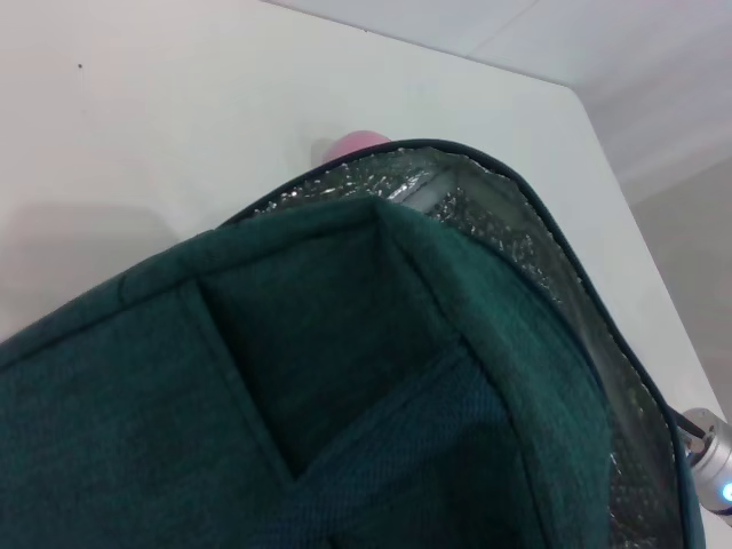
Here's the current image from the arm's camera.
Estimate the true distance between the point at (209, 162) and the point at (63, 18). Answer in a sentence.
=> Taking depth into account, the point at (209, 162) and the point at (63, 18) are 10.2 cm apart.
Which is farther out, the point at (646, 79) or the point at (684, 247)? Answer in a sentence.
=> Between the point at (646, 79) and the point at (684, 247), the more distant from the lens is the point at (684, 247).
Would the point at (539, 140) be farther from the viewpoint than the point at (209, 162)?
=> yes
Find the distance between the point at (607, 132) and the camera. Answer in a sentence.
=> The z-distance from the camera to the point at (607, 132) is 101.9 cm.
